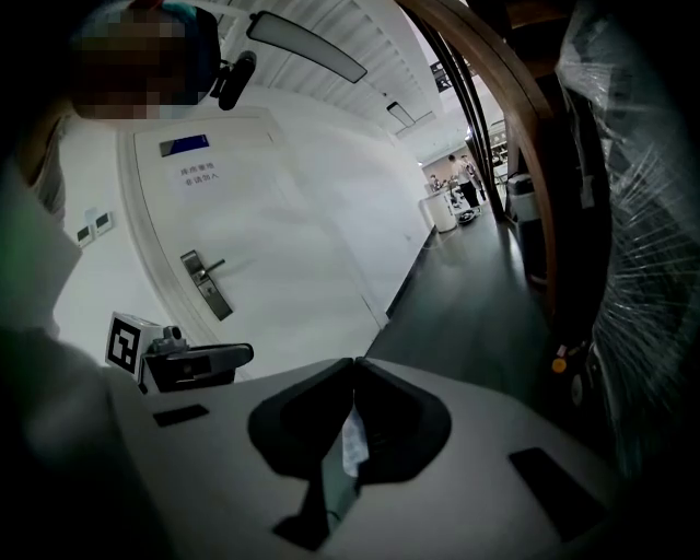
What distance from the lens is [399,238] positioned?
6.384ft

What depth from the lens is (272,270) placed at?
0.813m

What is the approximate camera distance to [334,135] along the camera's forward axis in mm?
1456

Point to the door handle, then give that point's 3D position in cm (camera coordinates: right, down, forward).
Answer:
(203, 281), at (-63.8, 1.2, 56.1)

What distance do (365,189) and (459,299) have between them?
1.393 metres

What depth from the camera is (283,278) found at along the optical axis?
0.849 meters

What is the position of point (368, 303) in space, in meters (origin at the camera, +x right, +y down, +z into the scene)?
(0.109, 0.195, 1.288)

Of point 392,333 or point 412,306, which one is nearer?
point 392,333

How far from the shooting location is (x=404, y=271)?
72.27 inches

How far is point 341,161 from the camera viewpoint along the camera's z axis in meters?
1.440

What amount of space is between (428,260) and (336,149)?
5.729ft

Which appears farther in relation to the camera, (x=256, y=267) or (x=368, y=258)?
(x=368, y=258)

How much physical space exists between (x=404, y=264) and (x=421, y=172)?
12.229 feet

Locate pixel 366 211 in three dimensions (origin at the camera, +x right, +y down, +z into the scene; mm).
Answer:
(125, -657, 1547)

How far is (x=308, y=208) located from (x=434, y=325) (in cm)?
119.9

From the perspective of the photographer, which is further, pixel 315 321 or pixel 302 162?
pixel 302 162

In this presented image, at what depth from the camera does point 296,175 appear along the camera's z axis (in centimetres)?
102.6

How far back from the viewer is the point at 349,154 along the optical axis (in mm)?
1578
